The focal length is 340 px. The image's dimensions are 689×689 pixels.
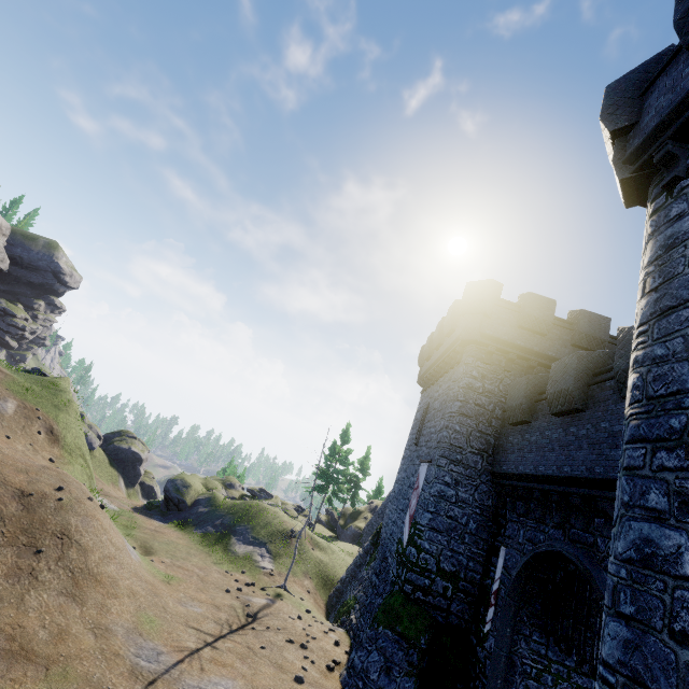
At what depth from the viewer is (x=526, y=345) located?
16.2 metres

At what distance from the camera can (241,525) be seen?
2469 centimetres

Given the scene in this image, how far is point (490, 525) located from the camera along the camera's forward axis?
1416cm

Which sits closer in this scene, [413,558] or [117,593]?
[117,593]

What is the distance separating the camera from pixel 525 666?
10.6 m

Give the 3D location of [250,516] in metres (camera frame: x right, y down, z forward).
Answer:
(-7.07, 12.88, 25.84)

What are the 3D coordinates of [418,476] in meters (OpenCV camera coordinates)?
(3.68, 6.59, 17.20)

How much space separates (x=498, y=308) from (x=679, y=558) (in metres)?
14.0

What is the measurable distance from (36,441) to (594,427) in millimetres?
23991

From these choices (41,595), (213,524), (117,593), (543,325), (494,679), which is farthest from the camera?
(213,524)

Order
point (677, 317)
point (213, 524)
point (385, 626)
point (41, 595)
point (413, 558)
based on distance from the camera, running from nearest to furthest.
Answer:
point (677, 317)
point (41, 595)
point (385, 626)
point (413, 558)
point (213, 524)

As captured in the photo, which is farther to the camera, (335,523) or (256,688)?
(335,523)

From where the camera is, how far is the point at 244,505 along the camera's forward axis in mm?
27281

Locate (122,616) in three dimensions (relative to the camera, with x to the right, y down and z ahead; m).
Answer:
(-6.95, 8.50, 10.77)

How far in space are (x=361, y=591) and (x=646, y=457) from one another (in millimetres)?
17723

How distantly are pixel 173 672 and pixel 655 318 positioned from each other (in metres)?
14.1

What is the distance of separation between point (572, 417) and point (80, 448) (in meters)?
24.9

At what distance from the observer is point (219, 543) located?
22375mm

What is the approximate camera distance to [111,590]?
37.8 ft

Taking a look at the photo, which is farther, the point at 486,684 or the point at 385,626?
the point at 385,626

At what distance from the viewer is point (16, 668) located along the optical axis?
766 centimetres

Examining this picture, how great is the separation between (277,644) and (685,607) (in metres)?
14.0

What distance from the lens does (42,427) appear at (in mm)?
18469
